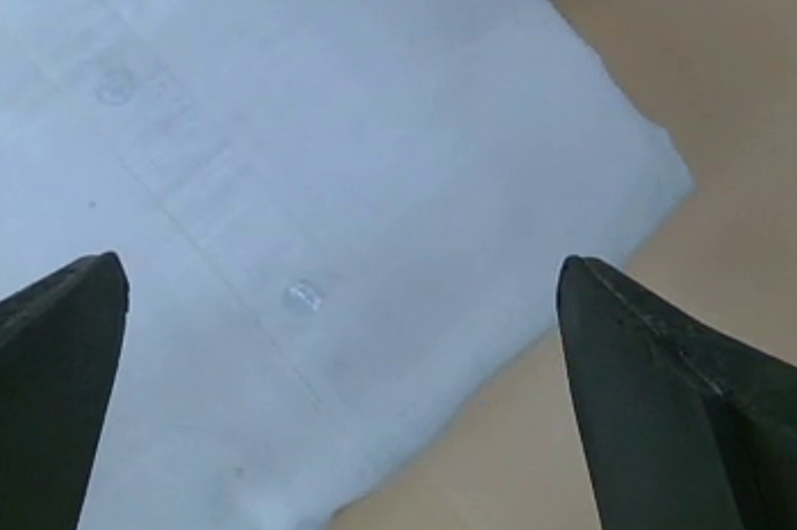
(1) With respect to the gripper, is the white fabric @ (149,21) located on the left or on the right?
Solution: left
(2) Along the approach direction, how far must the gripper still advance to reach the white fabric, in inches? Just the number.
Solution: 5.7
